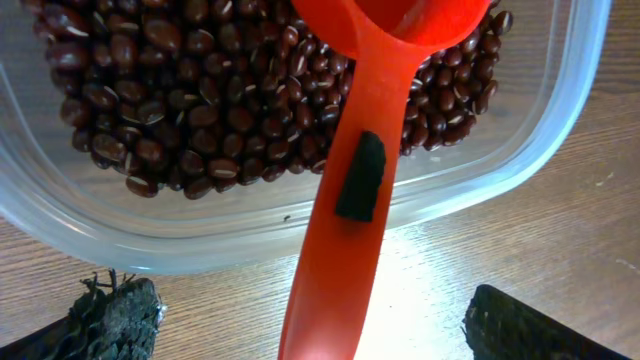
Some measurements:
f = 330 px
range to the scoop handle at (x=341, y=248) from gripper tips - 3.3 centimetres.
